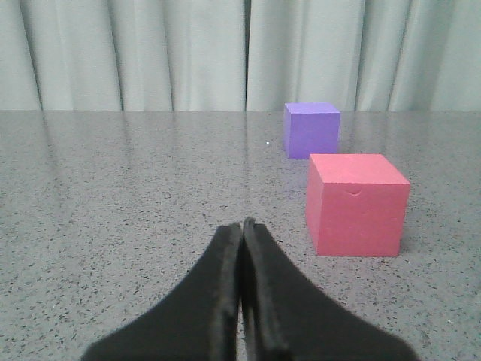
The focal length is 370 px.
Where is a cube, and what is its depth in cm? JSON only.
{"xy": [358, 192], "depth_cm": 25.5}
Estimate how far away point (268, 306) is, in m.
0.072
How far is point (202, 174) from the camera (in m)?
0.426
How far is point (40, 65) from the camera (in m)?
0.702
